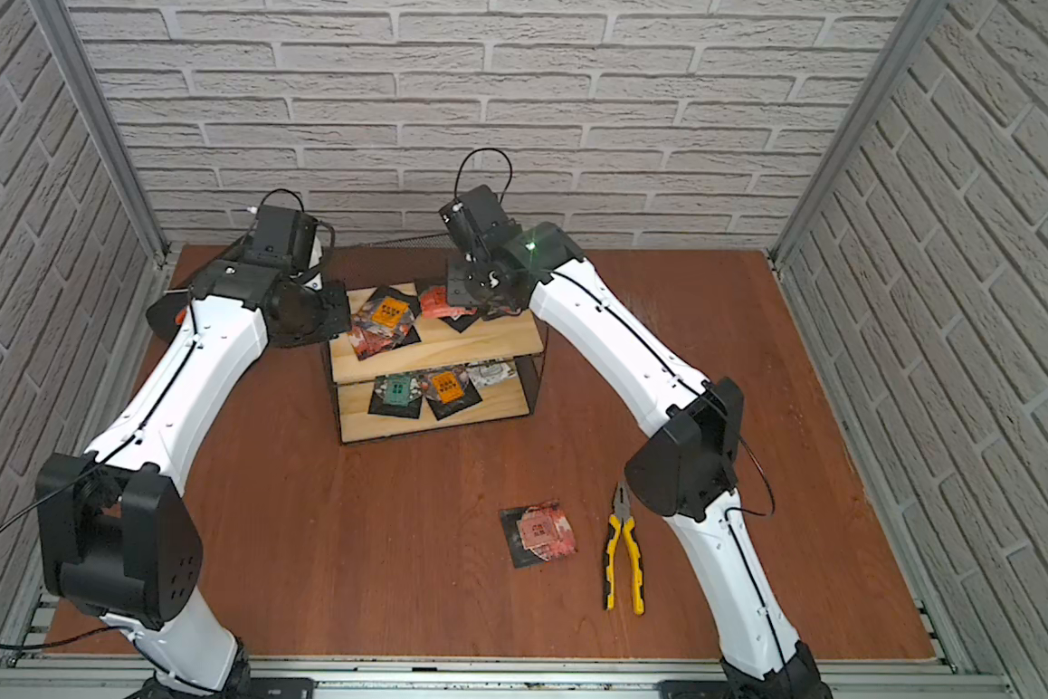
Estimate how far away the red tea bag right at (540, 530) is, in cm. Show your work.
Edge pixels: (509, 540), (572, 521)
Physical span ≈ 9.1 cm
Span in pixels = √((572 − 509)² + (540 − 521)²) = 66 px
Focal length ≈ 660 px
Distance = focal length × physical span ÷ span in pixels = 660 × 9.1 ÷ 66 = 91.0 cm
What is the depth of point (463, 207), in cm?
72.0
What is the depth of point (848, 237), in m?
1.079
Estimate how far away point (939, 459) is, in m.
0.881
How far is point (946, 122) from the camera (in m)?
0.873
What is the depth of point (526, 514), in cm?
90.5
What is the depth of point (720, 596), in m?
0.642
